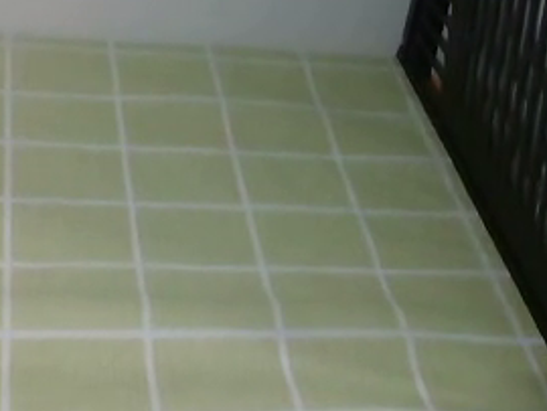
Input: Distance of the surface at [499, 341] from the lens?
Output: 48.3 centimeters or so.
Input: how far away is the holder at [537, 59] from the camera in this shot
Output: Looks like 51.2 centimeters.
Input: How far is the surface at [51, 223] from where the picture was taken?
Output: Close to 50.1 centimeters.
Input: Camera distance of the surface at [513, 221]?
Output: Depth: 52.6 centimeters.
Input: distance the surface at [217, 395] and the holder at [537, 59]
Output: Somewhere around 19.9 centimeters.
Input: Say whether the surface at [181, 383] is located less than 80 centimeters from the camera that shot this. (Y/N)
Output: Y
